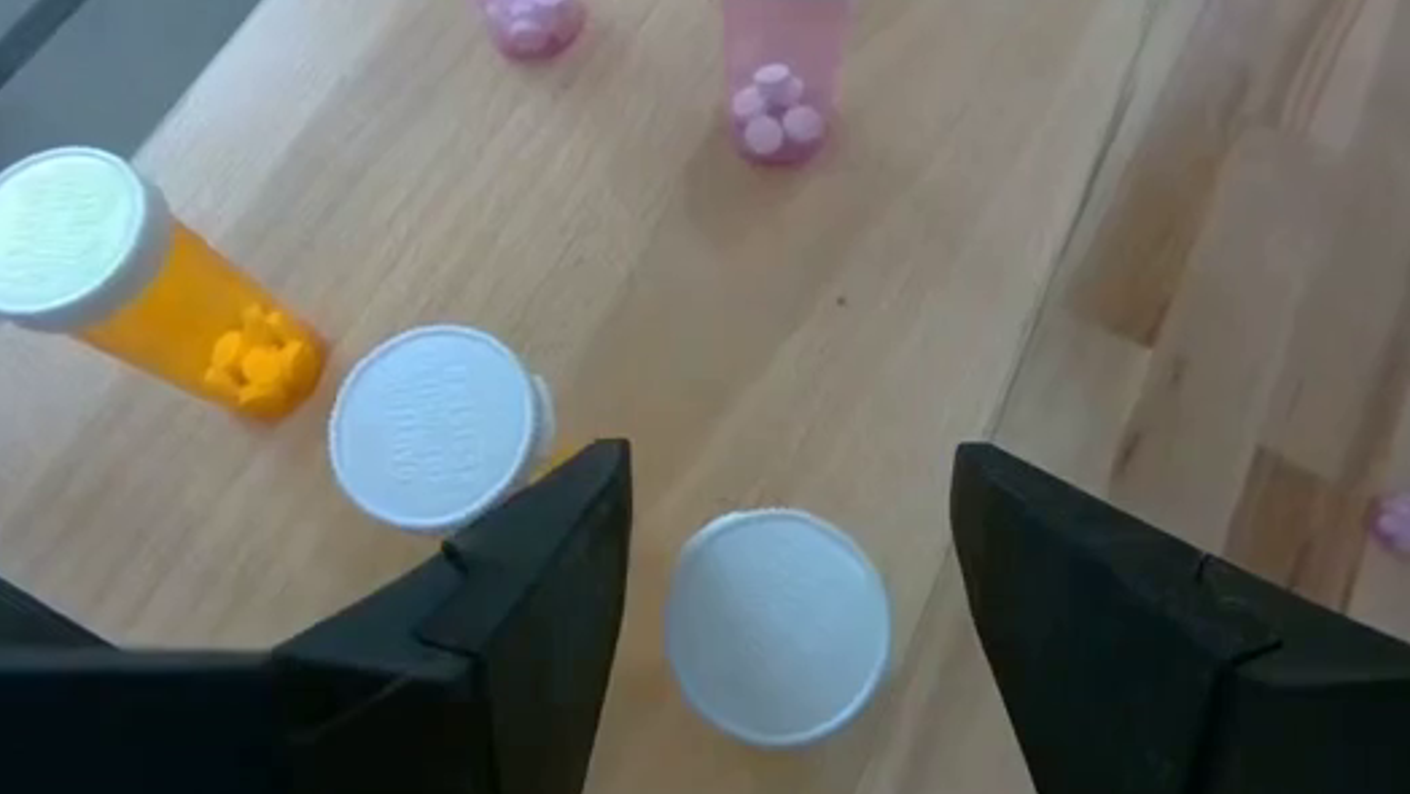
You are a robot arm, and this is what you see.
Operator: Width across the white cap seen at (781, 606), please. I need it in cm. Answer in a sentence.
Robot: The estimated width of the white cap seen at (781, 606) is 2.5 centimetres.
